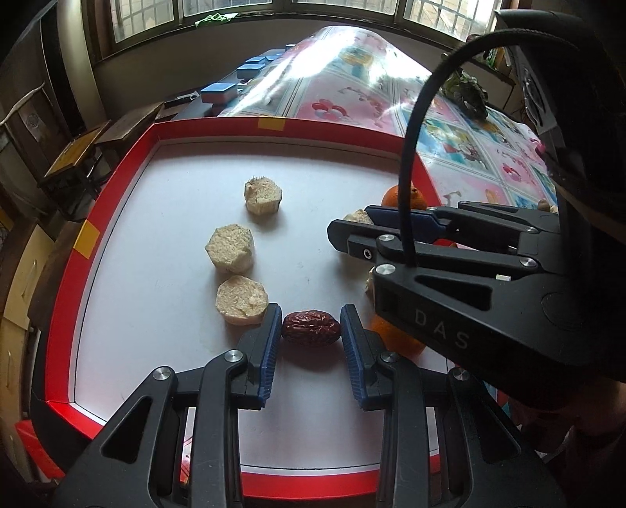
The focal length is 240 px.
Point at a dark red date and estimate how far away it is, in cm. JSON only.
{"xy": [312, 328], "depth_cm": 11.5}
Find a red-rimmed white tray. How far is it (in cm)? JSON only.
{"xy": [133, 307], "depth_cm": 12.4}
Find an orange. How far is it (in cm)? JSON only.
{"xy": [396, 341], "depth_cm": 10.9}
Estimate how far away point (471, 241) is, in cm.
11.2
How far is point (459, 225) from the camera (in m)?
0.116
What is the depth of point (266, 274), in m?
0.145
